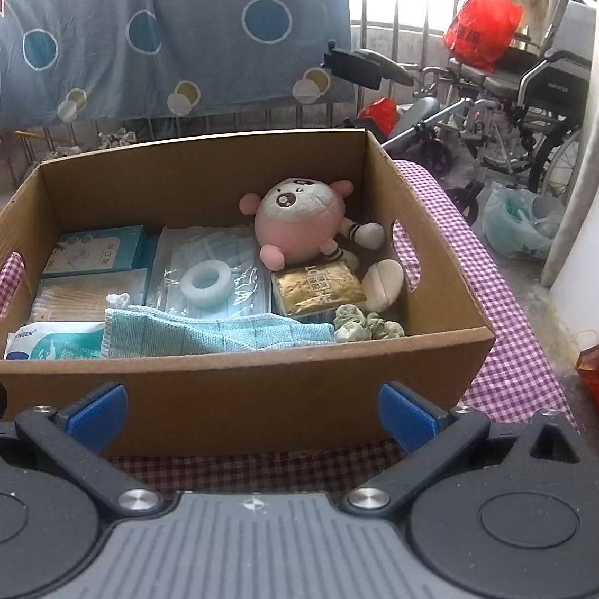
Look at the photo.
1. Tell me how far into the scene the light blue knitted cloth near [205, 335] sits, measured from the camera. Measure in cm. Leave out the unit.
26.5
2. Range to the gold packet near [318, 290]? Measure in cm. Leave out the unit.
34.8
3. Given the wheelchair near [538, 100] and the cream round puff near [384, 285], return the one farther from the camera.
wheelchair
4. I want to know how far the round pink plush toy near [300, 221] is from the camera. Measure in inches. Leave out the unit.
14.5
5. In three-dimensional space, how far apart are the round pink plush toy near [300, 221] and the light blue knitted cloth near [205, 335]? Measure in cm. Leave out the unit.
16.0
